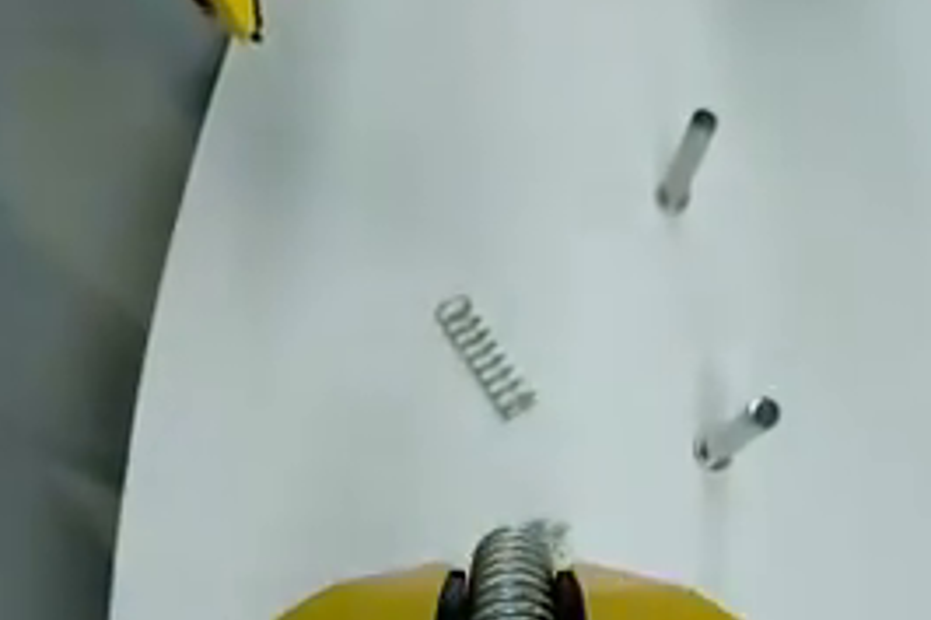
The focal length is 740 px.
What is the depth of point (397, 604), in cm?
9.4
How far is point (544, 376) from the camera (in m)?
0.294
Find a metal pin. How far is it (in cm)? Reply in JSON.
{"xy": [670, 197], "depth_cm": 32.7}
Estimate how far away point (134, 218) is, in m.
0.331
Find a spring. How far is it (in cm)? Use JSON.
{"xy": [460, 324], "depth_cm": 29.9}
